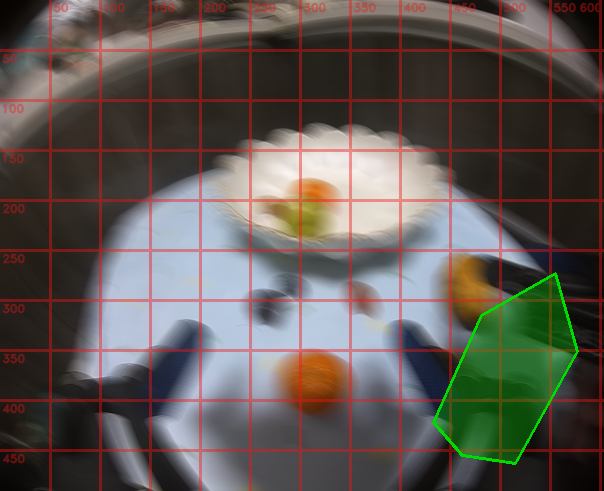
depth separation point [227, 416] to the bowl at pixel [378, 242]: 46 millimeters.
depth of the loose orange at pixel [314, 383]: 129 millimeters.
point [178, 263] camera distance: 261 millimeters.
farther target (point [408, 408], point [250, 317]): Point [250, 317].
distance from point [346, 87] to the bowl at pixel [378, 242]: 447 millimeters.
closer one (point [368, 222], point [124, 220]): Point [368, 222].
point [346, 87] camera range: 426 millimeters.
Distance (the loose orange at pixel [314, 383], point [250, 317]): 96 millimeters.
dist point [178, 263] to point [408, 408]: 284 millimeters.
